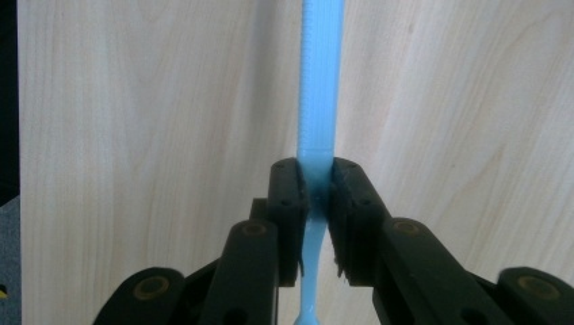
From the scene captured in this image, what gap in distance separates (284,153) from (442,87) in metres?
0.09

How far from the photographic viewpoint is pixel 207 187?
167mm

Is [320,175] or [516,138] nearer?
[320,175]

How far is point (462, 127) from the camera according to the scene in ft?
0.52

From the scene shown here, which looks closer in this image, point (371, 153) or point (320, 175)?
point (320, 175)

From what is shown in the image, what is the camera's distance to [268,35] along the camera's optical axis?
14.2 cm

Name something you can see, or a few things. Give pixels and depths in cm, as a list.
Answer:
- thin blue stick [318, 81]: 7.6 cm

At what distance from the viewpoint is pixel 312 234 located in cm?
9.4

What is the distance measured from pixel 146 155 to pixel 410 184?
0.15 metres

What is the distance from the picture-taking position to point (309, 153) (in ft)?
0.27

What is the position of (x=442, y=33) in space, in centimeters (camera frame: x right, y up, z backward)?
(7.6, 6.4, -14.2)

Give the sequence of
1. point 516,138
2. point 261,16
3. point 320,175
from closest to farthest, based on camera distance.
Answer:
point 320,175
point 261,16
point 516,138

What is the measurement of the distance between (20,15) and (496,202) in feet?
0.88

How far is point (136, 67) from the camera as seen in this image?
0.15 meters

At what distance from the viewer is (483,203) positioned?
0.562 feet

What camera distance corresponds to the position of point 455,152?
0.530ft

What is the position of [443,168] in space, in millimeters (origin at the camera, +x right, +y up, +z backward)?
(88, -3, -164)

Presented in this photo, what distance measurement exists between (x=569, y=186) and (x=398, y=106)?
115 millimetres
